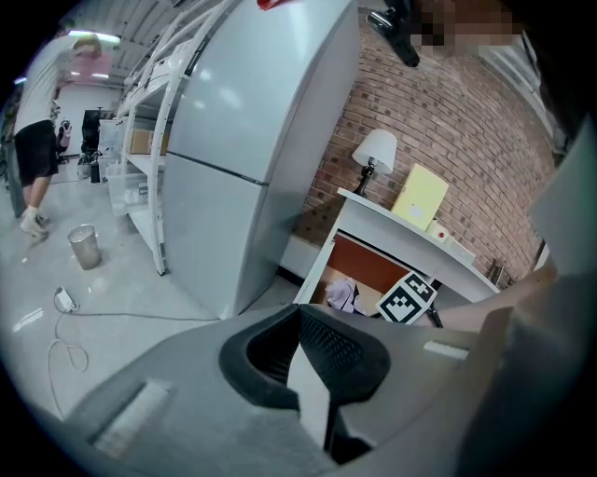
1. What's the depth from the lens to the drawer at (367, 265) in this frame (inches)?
14.8 in
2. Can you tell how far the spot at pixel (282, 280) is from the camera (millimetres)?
1010 mm
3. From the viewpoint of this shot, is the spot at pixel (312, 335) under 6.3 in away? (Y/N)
Y
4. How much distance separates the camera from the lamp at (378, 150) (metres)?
0.523 m
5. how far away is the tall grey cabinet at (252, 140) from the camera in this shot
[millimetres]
285 mm
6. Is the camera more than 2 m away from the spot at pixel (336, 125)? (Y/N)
N
